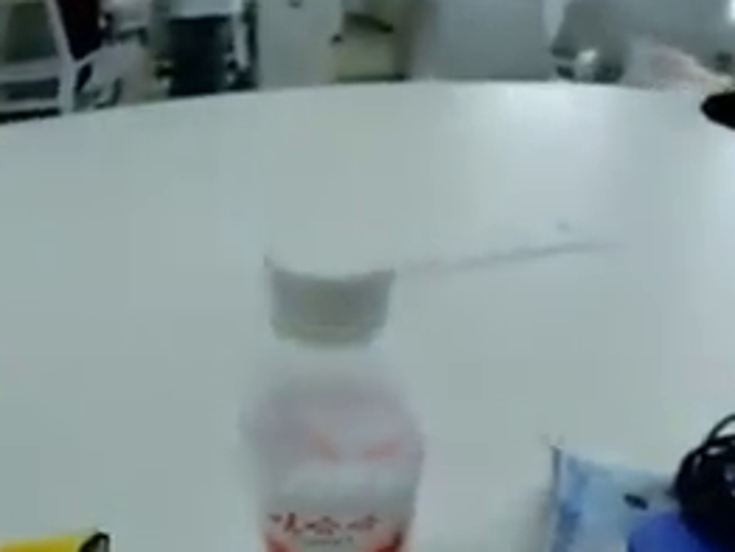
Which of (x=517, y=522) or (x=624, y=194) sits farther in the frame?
(x=624, y=194)

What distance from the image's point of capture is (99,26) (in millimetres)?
2330

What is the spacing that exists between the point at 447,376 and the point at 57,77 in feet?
8.009

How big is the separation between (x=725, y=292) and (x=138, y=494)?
49.0cm

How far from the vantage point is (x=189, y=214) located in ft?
1.844

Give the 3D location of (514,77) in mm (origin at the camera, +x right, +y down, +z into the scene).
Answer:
(564, -776, 2172)

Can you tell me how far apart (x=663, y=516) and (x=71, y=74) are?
2610mm

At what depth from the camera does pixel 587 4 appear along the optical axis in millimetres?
2479

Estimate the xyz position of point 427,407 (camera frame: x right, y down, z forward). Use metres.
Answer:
(0.036, 0.079, 0.349)

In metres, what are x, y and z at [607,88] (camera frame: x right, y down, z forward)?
(0.507, -0.404, 1.152)

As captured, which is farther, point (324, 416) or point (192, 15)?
point (192, 15)

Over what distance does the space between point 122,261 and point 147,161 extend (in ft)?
0.809

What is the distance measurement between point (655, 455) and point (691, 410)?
5.6 centimetres

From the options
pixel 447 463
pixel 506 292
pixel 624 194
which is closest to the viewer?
pixel 447 463

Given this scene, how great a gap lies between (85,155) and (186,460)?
0.552 meters

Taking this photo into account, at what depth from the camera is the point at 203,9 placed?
242.3 cm

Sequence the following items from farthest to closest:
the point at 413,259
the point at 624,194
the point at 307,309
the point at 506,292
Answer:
1. the point at 624,194
2. the point at 413,259
3. the point at 506,292
4. the point at 307,309

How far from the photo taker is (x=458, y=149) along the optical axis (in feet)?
2.423

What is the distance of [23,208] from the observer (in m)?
0.573

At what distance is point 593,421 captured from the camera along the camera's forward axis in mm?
337

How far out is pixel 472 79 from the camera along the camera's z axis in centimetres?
208.2

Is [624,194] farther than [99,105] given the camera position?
No

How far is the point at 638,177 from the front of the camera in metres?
0.698
